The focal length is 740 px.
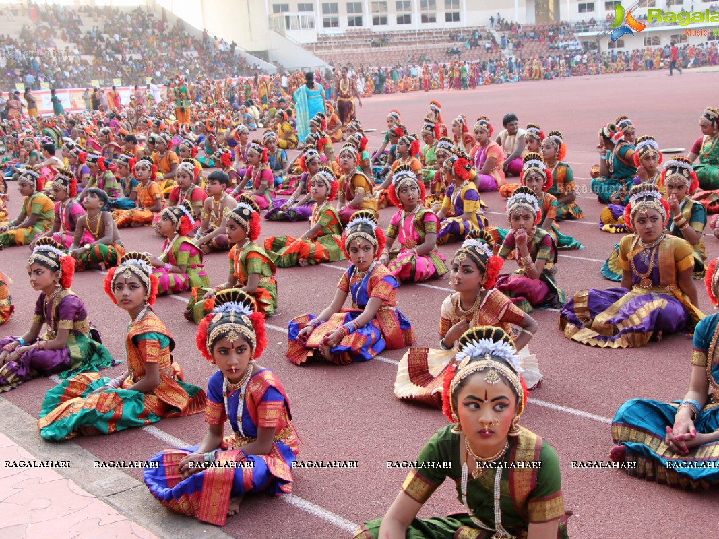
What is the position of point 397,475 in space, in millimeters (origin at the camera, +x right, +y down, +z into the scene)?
(243, 1327, 4791)

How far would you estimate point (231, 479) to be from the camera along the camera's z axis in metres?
4.34

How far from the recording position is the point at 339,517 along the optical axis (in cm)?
435

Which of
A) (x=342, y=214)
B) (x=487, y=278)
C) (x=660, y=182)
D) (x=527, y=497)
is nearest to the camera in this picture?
(x=527, y=497)

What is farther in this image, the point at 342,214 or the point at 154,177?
the point at 154,177

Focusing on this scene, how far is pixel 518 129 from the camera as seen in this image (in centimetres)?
1499

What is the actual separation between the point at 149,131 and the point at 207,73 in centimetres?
2936

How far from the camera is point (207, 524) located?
171 inches

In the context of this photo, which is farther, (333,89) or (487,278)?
(333,89)

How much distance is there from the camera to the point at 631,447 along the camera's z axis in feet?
14.8

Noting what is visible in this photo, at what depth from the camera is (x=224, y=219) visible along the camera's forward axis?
35.4ft

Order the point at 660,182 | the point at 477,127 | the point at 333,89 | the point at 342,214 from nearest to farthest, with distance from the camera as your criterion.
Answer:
the point at 660,182 → the point at 342,214 → the point at 477,127 → the point at 333,89

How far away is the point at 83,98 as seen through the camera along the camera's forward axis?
1432 inches

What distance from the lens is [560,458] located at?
4821 mm

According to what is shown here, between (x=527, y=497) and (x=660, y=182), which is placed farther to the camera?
(x=660, y=182)

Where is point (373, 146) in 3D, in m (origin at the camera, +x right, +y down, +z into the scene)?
(0.43, -3.73, 22.53)

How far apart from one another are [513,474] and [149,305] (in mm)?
3673

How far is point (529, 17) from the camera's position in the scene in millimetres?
67557

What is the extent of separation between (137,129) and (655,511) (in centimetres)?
2664

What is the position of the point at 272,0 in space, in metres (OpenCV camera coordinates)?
(-6.99, -21.65, 59.84)

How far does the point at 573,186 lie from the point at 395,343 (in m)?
5.58

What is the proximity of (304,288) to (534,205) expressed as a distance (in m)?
3.43

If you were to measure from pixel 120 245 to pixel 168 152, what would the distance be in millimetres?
5407
